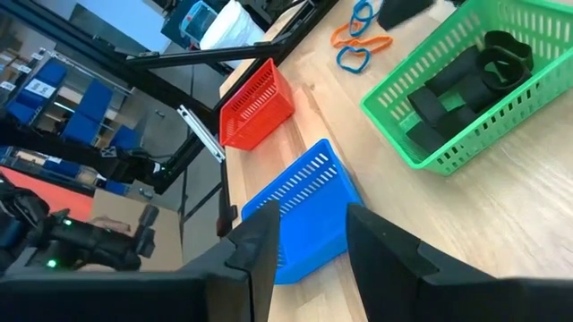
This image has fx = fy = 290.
(1) You're trying to reach the green basket at (x=535, y=19). Move left or right?
Solution: The green basket at (x=535, y=19)? right.
(2) How far does the hand need to go straight ahead to be even with the green basket at (x=535, y=19)?
Solution: 6.3 inches along the approach axis.
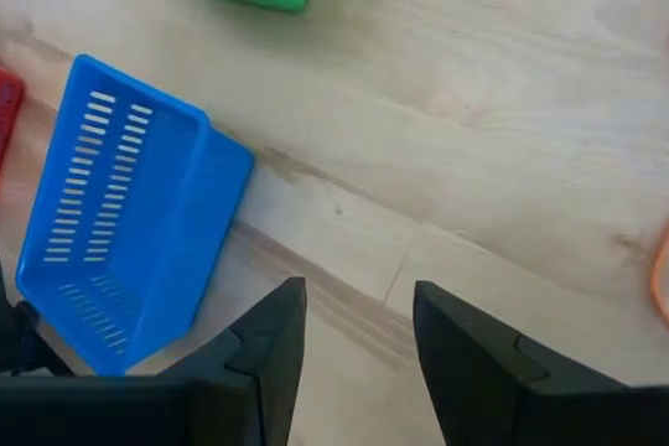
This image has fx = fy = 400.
(3) You're trying to reach the blue basket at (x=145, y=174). Move left or right?
Solution: The blue basket? left.
(4) How far does the hand need to go straight ahead to be even with the blue basket?
Solution: 6.9 inches along the approach axis.
